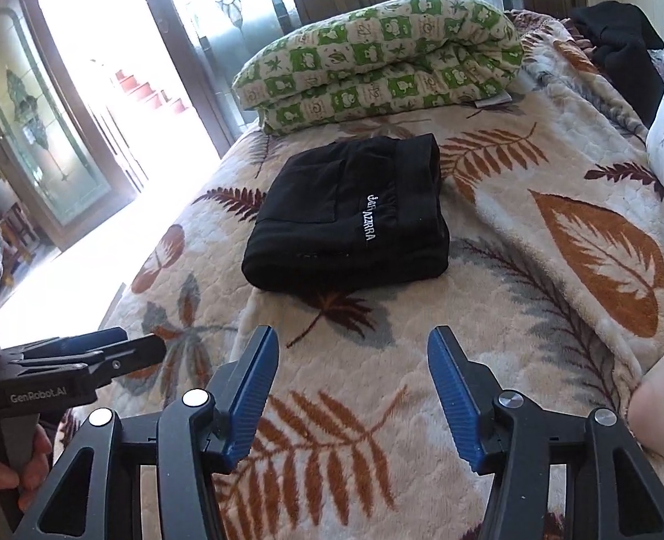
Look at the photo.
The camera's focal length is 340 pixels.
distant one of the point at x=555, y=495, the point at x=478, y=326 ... point at x=478, y=326
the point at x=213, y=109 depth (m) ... 1.342
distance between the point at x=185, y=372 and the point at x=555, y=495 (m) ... 0.303
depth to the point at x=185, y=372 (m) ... 0.279
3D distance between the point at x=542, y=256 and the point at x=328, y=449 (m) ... 0.211
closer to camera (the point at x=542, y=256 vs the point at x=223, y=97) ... point at x=542, y=256
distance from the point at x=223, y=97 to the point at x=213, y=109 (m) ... 0.082
